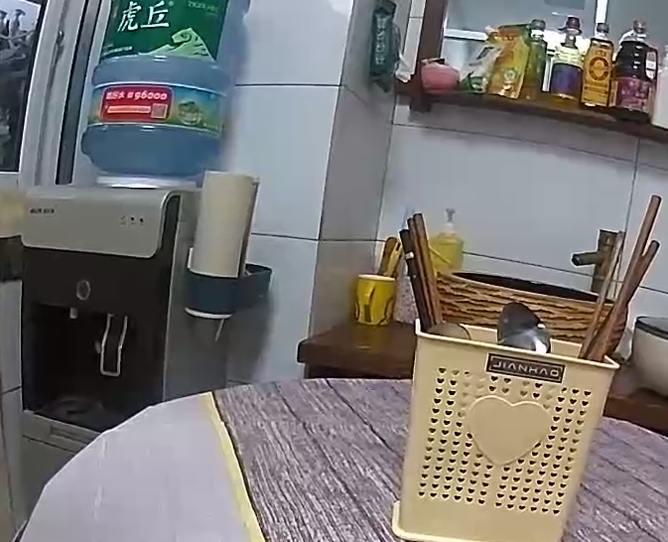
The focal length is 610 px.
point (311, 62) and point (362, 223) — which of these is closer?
point (311, 62)

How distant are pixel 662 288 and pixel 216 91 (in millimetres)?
1070

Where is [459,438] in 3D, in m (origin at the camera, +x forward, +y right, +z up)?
(0.399, 0.086, -0.114)

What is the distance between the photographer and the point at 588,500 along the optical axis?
50.2 cm

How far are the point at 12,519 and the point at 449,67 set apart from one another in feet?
4.41

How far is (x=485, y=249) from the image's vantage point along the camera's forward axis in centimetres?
143.7

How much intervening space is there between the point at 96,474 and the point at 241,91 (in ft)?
2.89

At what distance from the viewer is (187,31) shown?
0.97 metres

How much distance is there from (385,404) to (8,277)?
0.73 meters

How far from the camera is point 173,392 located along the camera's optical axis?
1011 millimetres

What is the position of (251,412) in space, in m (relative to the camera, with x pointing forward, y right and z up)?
(0.657, -0.092, -0.153)

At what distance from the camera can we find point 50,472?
101.4 cm

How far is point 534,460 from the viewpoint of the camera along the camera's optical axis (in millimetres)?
396

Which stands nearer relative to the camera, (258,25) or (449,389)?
(449,389)

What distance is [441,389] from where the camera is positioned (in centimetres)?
39.7

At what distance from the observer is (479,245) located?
1442 mm

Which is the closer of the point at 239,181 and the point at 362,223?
the point at 239,181

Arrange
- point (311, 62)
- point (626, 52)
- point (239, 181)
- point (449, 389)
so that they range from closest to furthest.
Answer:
point (449, 389) → point (239, 181) → point (311, 62) → point (626, 52)

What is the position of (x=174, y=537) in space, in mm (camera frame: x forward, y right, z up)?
(381, -115, -177)

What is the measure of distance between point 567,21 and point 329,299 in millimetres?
866

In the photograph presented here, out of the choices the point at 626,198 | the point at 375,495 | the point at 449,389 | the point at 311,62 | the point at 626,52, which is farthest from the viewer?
the point at 626,198

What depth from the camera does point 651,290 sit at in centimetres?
131.6

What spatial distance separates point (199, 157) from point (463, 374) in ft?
2.66
